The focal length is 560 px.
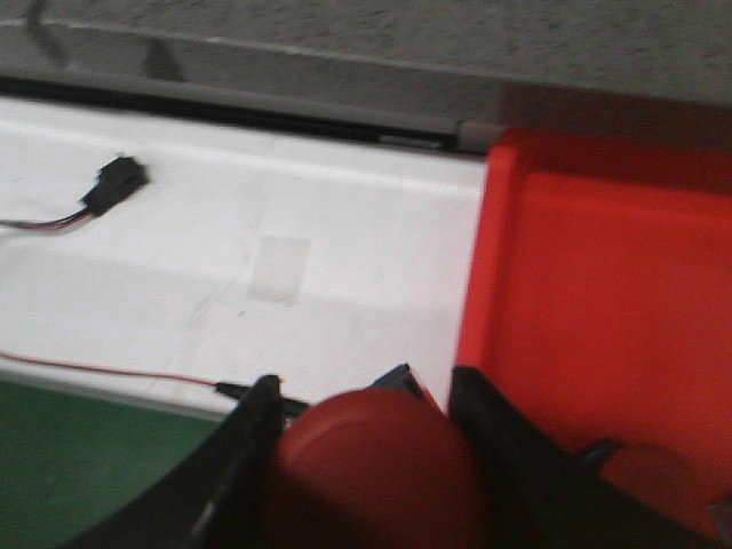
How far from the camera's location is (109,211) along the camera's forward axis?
1.176 ft

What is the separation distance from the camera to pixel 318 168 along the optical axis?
0.354 meters

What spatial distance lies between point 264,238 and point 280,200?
0.087ft

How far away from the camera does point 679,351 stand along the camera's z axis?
29.5cm

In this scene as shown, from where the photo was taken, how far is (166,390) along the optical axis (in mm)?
313

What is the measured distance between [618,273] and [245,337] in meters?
0.213

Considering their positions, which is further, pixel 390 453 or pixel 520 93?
pixel 520 93

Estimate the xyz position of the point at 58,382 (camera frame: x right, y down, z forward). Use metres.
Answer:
(-0.176, 0.068, 0.320)

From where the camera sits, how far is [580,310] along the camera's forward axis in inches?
12.16

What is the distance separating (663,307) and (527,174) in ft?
0.339

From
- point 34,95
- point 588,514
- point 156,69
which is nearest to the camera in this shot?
point 588,514

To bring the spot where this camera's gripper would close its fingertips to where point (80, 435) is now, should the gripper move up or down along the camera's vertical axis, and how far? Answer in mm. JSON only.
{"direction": "down", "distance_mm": 44}

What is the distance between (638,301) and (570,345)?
0.150 feet

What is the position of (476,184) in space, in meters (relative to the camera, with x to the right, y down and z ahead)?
(0.065, -0.047, 0.340)

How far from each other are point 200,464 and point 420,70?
0.734ft

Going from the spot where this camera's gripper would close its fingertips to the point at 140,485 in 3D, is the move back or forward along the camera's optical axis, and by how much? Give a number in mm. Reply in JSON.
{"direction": "forward", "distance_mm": 120}

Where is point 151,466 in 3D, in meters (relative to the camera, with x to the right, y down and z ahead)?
(-0.093, 0.086, 0.240)

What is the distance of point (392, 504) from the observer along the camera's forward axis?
8.8 cm

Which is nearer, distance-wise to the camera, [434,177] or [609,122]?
[609,122]

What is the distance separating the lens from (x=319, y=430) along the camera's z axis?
93 millimetres

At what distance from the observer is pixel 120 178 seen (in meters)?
0.351

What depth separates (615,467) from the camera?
8.49 inches

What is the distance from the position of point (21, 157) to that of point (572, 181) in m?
0.356

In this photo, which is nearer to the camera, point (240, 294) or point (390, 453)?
point (390, 453)

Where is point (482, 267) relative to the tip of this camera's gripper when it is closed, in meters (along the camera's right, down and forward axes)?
(0.058, -0.029, 0.173)

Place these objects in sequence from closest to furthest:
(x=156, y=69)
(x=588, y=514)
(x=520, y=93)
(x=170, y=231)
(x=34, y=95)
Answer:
1. (x=588, y=514)
2. (x=520, y=93)
3. (x=156, y=69)
4. (x=170, y=231)
5. (x=34, y=95)

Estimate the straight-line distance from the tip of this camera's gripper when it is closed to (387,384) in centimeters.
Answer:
5.6
